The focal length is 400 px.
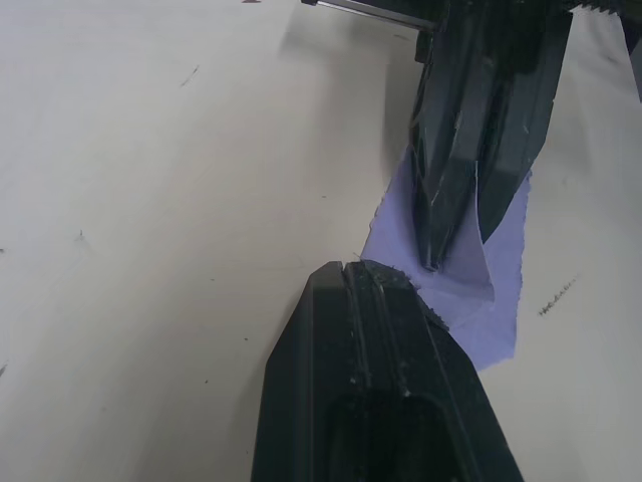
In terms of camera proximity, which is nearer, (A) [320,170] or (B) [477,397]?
(B) [477,397]

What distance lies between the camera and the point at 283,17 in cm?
15.5

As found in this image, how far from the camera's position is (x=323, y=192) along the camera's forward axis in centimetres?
11.6

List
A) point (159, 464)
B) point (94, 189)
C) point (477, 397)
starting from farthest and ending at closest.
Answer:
point (94, 189) > point (159, 464) > point (477, 397)

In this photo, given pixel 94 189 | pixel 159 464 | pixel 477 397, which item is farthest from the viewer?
pixel 94 189

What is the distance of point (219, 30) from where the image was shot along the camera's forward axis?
0.146 m

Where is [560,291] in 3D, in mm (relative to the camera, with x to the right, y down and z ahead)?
(67, 14, 111)

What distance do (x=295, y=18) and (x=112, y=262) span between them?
0.118 metres

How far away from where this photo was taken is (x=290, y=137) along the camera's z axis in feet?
0.406

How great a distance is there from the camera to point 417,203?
0.361 feet

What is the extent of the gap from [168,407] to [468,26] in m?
0.114

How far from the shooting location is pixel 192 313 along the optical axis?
0.307 feet

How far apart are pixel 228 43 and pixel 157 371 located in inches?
4.55

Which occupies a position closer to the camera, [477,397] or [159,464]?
[477,397]

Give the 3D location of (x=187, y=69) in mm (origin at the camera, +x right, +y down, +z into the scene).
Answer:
(-46, -58, 134)

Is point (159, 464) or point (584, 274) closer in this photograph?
point (159, 464)

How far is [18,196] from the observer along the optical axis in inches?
4.09

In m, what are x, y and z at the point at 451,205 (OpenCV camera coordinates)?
(0.033, -0.009, 0.099)

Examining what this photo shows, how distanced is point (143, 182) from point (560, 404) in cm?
12.2

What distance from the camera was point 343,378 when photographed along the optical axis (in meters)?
0.057

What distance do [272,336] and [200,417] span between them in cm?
2.3

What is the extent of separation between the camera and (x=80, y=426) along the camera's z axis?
8.1 centimetres

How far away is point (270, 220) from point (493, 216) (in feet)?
0.190
